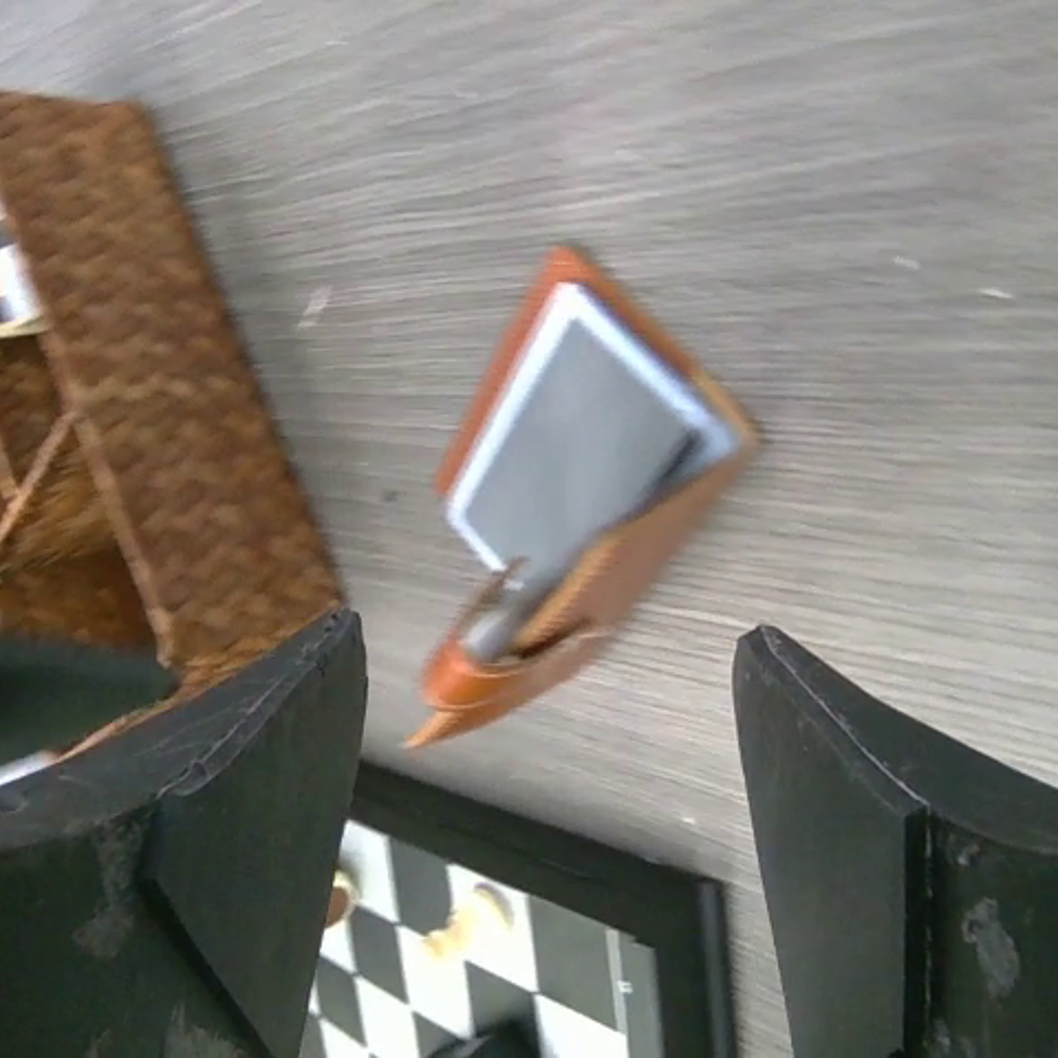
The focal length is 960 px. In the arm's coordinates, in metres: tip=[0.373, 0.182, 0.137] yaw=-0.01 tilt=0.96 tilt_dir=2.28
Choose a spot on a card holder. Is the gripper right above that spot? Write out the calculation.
Card holder: at (474, 688)
Going straight down, the gripper lands at: (885, 529)
Error right in the image ≈ -0.063 m
Error up in the image ≈ -0.037 m
Image right, in the arm's axes = (cos(yaw), sin(yaw)) = (cos(-0.01), sin(-0.01)) = (1.000, -0.010)
Image up, in the arm's axes = (-sin(yaw), cos(yaw)) = (0.010, 1.000)
Move = error right · image right + error up · image up = -0.063 · (1.000, -0.010) + (-0.037) · (0.010, 1.000) = (-0.063, -0.036) m
New position = tip + move = (0.373, 0.182) + (-0.063, -0.036) = (0.310, 0.146) m
Distance to move = √((-0.063)² + (-0.036)²) = 0.073 m
Lined up (within 0.02 m)? 0.073 ≥ 0.02, so no
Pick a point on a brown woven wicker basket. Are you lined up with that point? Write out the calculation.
Brown woven wicker basket: at (144, 538)
Going straight down, the gripper lands at: (885, 529)
Error right in the image ≈ -0.250 m
Error up in the image ≈ -0.030 m
Image right, in the arm's axes = (cos(yaw), sin(yaw)) = (cos(-0.01), sin(-0.01)) = (1.000, -0.010)
Image up, in the arm's axes = (-sin(yaw), cos(yaw)) = (0.010, 1.000)
Move = error right · image right + error up · image up = -0.250 · (1.000, -0.010) + (-0.030) · (0.010, 1.000) = (-0.250, -0.028) m
New position = tip + move = (0.373, 0.182) + (-0.250, -0.028) = (0.123, 0.154) m
Distance to move = √((-0.250)² + (-0.028)²) = 0.252 m
Lined up (within 0.02 m)? 0.252 ≥ 0.02, so no
